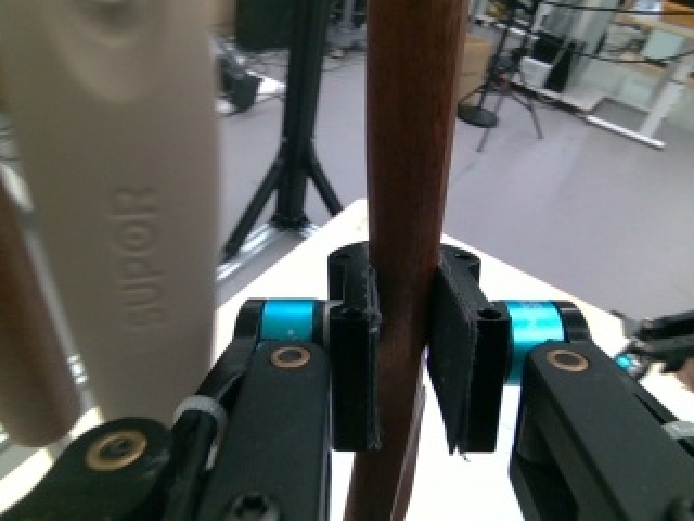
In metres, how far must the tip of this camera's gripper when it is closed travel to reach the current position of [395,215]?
0.031

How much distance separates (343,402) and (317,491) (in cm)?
3.1

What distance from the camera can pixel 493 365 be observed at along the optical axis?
0.248 ft

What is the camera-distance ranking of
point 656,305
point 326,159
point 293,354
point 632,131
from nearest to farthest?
point 293,354
point 656,305
point 326,159
point 632,131

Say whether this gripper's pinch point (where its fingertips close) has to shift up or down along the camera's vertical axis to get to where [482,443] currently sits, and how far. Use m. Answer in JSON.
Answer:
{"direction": "down", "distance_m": 0.023}

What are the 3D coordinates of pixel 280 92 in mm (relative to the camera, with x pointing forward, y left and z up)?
(2595, 363, 926)

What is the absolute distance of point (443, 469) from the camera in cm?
44.3

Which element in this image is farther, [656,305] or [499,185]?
[499,185]

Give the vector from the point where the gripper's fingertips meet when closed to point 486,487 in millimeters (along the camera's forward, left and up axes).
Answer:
(323, -120, -205)

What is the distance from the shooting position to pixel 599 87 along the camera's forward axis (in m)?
3.705

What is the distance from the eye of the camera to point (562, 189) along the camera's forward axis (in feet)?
7.718

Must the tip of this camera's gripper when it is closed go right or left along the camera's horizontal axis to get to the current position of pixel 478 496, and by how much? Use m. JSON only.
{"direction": "right", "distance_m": 0.110}

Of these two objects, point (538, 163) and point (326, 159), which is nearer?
point (326, 159)

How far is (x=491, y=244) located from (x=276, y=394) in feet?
6.279

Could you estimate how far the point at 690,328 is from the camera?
37.2 cm

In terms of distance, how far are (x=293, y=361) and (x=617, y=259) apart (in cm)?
220.3

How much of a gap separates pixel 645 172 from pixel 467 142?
1.094 meters

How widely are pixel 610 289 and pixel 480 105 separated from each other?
5.170 feet

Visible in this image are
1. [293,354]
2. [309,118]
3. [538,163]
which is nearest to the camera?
[293,354]

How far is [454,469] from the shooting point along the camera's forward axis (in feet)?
1.461

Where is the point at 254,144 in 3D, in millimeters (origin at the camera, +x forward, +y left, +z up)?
(2167, 422, 533)

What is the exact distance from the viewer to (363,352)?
0.076m

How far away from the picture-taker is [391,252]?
0.090 m

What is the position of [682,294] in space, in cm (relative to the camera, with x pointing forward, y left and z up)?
(184.3, -133.6, -13.4)

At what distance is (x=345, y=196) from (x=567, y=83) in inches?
92.94

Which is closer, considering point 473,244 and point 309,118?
point 309,118

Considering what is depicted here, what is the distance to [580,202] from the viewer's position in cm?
227.7
